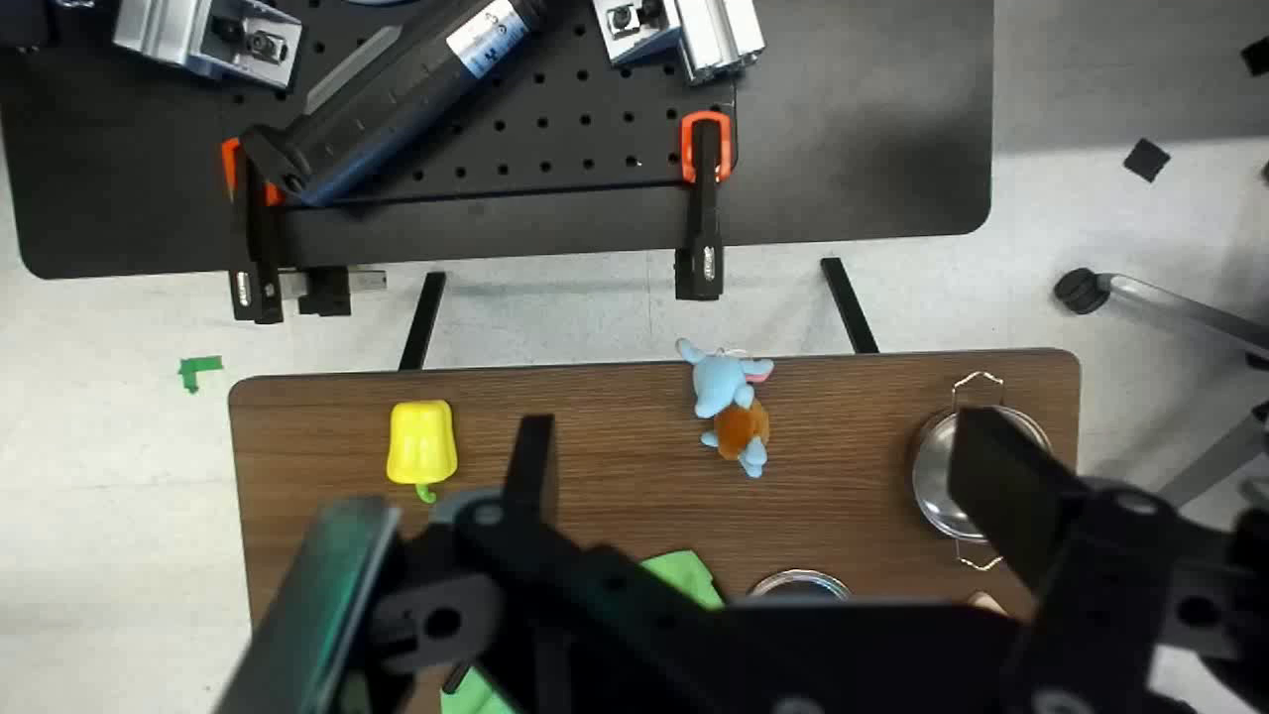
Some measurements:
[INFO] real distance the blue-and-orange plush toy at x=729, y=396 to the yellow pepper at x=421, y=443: 222 millimetres.
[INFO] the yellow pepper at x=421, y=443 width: 49 millimetres.
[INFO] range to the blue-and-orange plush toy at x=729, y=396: 521 millimetres.
